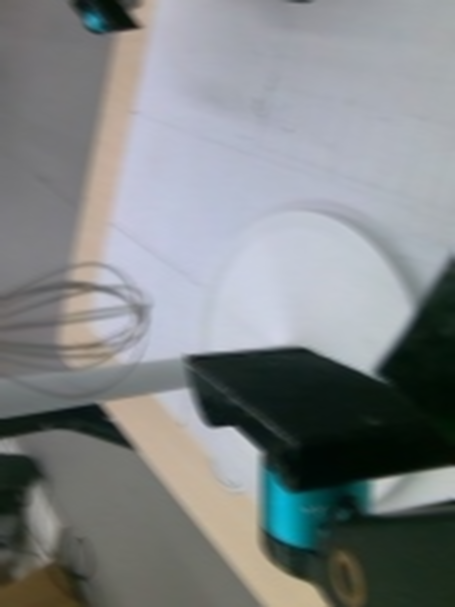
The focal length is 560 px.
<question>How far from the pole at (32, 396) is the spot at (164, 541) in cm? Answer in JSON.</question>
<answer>{"result_cm": 149.3}</answer>
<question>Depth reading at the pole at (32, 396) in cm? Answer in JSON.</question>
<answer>{"result_cm": 29.0}</answer>
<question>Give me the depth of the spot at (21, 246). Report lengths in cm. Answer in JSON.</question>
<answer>{"result_cm": 243.9}</answer>
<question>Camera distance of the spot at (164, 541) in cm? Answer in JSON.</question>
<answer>{"result_cm": 165.2}</answer>
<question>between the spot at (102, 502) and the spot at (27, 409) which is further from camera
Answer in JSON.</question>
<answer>{"result": "spot at (102, 502)"}</answer>
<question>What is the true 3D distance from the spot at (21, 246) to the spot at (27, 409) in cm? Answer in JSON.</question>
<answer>{"result_cm": 231.7}</answer>
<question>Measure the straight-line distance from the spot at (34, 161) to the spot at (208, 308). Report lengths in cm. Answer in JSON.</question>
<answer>{"result_cm": 210.5}</answer>
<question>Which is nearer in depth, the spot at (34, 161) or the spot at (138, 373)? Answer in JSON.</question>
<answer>{"result": "spot at (138, 373)"}</answer>
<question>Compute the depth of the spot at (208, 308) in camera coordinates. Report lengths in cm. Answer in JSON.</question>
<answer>{"result_cm": 47.7}</answer>
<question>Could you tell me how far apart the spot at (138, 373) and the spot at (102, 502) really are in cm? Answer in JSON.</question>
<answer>{"result_cm": 172.4}</answer>
